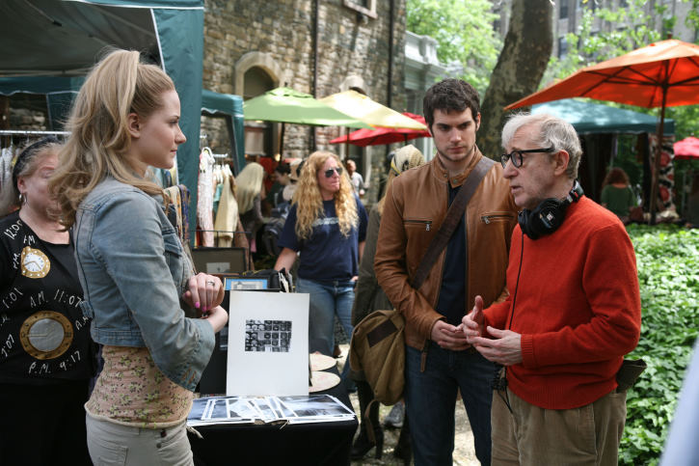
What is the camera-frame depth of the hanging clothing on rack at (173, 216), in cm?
394.1
